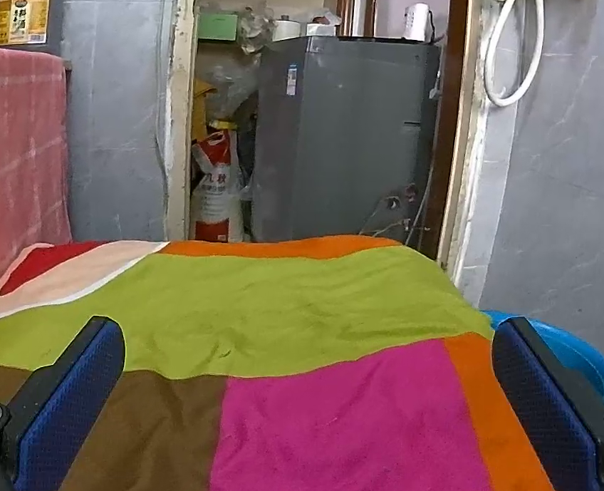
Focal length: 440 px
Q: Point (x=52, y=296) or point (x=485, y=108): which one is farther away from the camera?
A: Point (x=485, y=108)
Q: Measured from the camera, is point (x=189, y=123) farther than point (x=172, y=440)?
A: Yes
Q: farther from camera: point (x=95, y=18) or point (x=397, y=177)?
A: Point (x=397, y=177)
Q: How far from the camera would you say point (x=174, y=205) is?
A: Roughly 34.9 inches
